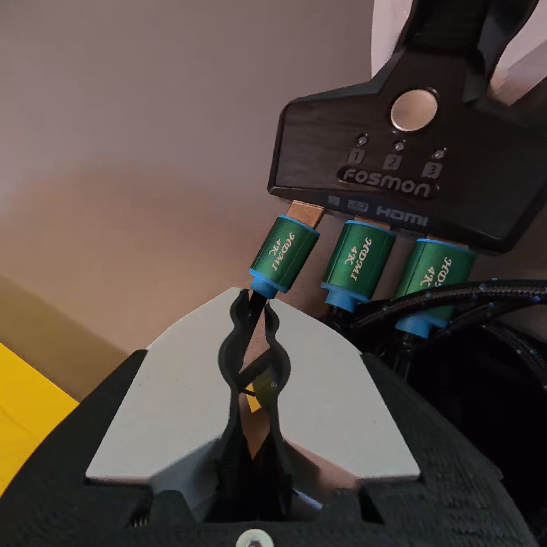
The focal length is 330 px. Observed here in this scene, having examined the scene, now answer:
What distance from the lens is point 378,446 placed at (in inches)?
2.55

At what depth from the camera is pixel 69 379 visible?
200 mm

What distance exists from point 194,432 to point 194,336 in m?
0.035

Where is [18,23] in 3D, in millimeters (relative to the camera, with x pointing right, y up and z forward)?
(-206, 196, 292)

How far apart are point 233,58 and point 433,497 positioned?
0.236m

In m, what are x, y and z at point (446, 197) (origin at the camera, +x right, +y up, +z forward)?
(0.057, 0.023, 0.118)

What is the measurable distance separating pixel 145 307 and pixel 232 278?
58mm

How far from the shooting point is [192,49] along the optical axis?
22.9cm

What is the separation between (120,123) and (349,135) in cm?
17.2

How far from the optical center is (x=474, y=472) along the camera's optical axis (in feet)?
0.198

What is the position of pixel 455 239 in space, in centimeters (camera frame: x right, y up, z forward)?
(6.1, 1.0, 11.9)

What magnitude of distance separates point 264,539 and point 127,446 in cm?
3.4

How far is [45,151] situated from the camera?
0.824ft

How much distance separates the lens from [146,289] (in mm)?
198

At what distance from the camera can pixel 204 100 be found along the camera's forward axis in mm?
217

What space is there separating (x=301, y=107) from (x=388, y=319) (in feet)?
0.288

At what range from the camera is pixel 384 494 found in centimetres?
5.6

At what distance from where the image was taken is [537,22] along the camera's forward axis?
4.69 inches
